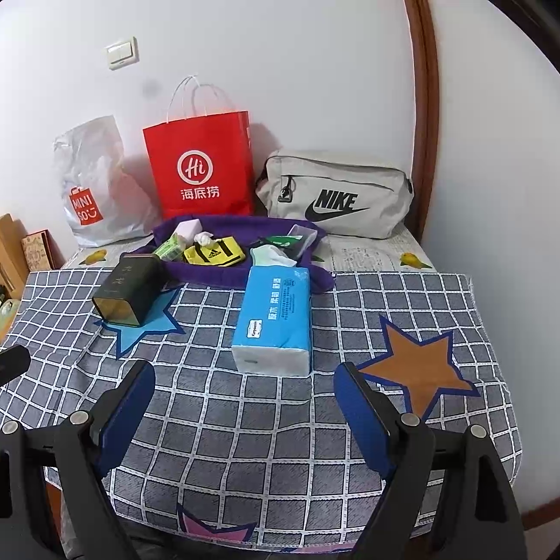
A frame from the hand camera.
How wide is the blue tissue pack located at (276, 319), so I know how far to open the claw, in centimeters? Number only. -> 8.7
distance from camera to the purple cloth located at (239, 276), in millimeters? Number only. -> 433
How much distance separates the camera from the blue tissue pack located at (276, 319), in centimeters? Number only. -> 30.9
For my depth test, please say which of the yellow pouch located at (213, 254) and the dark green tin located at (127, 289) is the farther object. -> yellow pouch
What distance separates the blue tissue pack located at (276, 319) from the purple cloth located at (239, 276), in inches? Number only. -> 5.7
